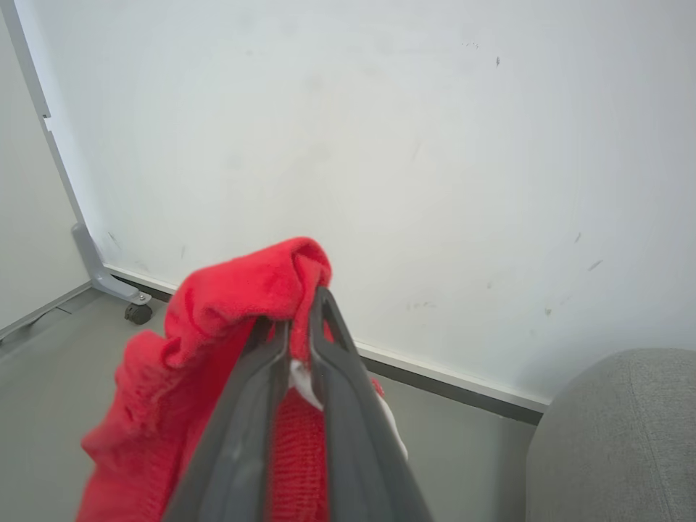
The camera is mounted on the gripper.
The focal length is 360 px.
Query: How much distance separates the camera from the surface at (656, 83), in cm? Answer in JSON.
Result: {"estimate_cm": 39.3}
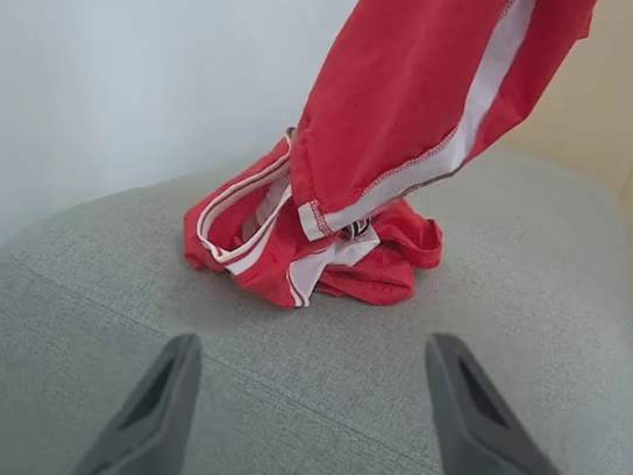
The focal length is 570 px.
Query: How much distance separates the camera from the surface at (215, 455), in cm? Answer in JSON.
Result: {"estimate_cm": 35.9}
